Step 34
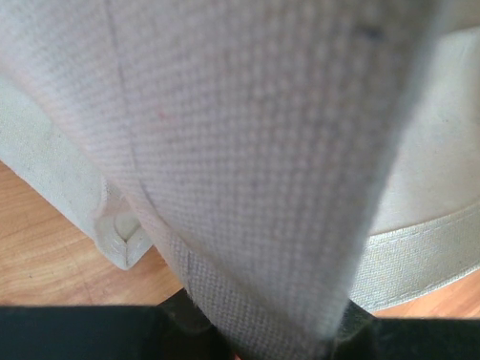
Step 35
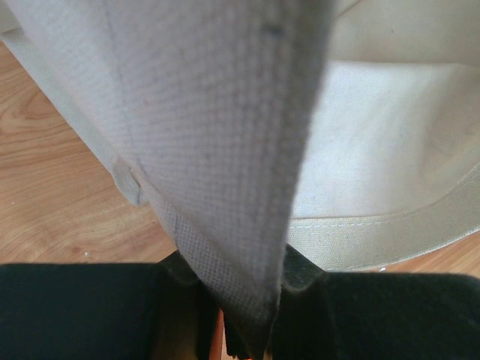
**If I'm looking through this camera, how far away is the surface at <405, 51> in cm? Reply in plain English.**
The camera is 23 cm from the surface at <405, 51>.

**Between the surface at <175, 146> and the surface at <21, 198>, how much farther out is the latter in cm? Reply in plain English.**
12 cm more distance.

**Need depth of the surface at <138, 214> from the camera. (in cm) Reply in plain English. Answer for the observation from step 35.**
Roughly 21 cm from the viewpoint.

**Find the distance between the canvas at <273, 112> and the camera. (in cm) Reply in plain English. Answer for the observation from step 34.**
Somewhere near 5 cm.

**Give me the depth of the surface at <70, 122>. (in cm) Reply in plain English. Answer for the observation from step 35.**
The camera is 19 cm from the surface at <70, 122>.

